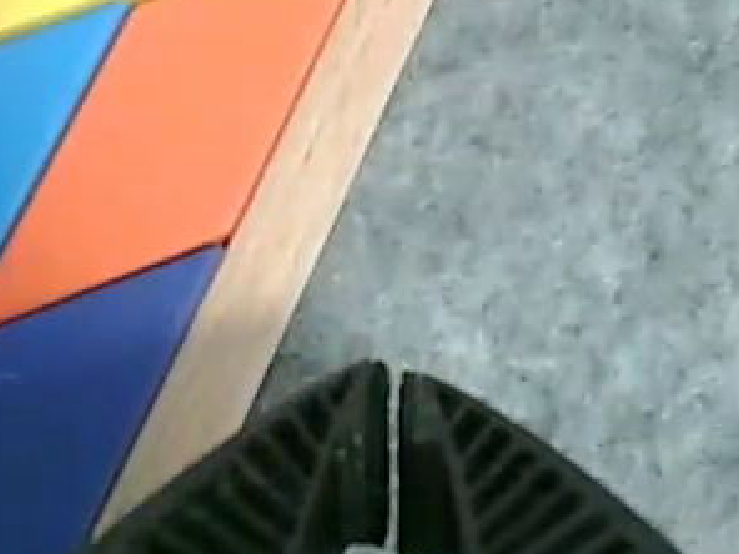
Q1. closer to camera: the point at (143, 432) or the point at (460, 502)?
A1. The point at (460, 502)

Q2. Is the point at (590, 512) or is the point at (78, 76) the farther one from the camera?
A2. The point at (78, 76)

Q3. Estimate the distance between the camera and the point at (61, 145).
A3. 15.0 cm

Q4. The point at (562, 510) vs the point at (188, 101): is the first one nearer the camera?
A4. Yes

